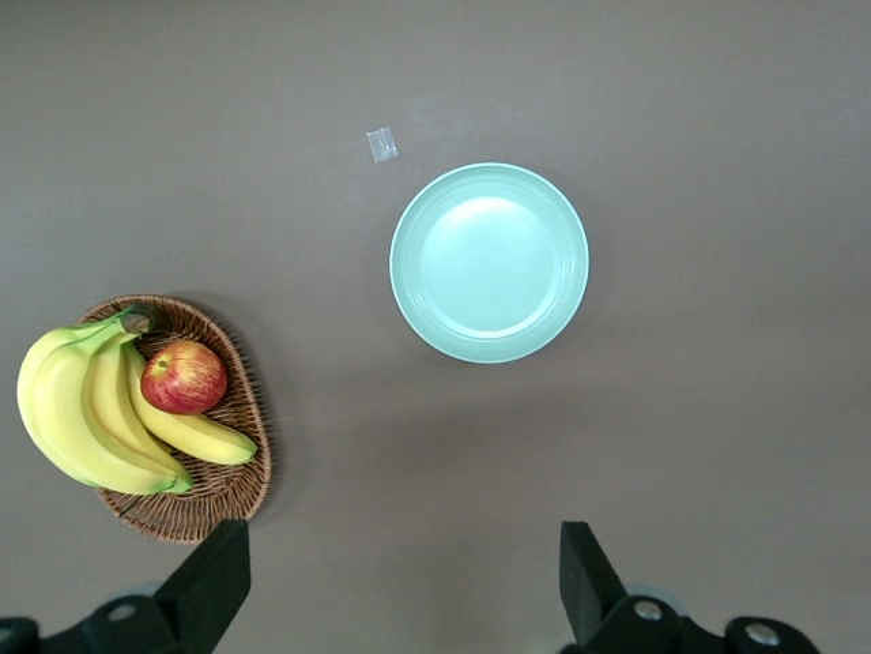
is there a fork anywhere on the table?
no, there's no fork in view.
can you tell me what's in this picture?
a wicker basket with bananas and a red apple sits on a gray surface near an empty light turquoise plate, with two black gripper fingers at the bottom edge.
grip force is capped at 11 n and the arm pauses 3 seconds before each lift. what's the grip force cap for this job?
11 n
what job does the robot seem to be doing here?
probably moving fruit to the plate
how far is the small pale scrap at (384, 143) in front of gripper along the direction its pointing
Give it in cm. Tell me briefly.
The approach-axis offset between the TCP and the small pale scrap at (384, 143) is 38.0 centimetres.
